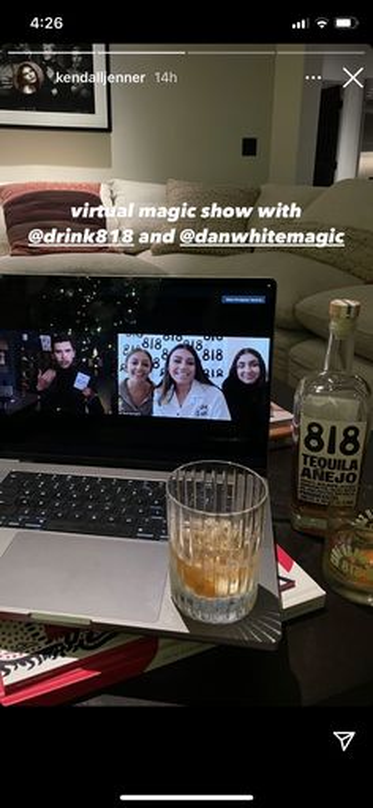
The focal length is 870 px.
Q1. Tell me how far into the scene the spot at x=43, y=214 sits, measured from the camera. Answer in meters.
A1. 3.536 meters.

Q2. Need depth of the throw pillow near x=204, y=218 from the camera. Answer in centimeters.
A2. 372.0 centimeters.

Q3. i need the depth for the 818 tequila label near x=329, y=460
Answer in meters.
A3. 1.075 meters.

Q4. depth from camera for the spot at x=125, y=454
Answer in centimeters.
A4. 118.5 centimeters.

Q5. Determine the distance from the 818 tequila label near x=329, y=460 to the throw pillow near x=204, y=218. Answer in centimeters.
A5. 278.3 centimeters.

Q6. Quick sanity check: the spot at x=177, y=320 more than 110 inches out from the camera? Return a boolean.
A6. False

